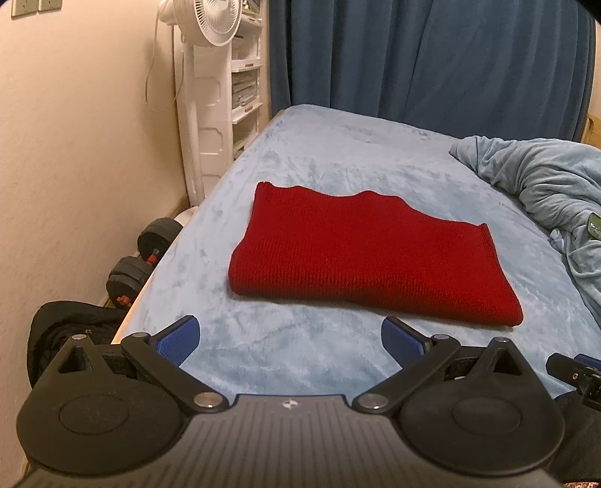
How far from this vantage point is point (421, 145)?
1097 millimetres

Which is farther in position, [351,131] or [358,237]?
[351,131]

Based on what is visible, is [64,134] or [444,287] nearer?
[444,287]

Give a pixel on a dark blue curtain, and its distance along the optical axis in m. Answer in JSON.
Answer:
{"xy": [431, 56], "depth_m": 1.063}

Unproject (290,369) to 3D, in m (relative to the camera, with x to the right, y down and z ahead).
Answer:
(-0.002, 0.138, 0.306)

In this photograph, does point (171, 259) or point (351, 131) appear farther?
point (351, 131)

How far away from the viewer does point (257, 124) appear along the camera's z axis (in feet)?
4.930

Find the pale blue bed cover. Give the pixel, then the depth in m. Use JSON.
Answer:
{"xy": [338, 161], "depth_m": 0.823}

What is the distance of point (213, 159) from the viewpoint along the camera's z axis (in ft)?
3.886

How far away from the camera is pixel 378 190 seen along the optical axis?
687 millimetres

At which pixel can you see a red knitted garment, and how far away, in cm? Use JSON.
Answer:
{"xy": [360, 262], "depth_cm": 40.2}

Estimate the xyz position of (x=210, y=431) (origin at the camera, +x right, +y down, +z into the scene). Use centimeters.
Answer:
(-1.7, 3.8, 4.9)

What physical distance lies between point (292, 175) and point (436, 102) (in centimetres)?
110.7

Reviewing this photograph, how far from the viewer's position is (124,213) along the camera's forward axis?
2.880 ft

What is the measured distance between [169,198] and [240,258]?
3.170 ft

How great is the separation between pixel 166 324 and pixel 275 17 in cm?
150.8

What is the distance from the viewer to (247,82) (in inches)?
48.10

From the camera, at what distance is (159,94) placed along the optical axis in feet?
2.960

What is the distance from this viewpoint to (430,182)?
778mm

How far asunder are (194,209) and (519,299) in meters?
1.297
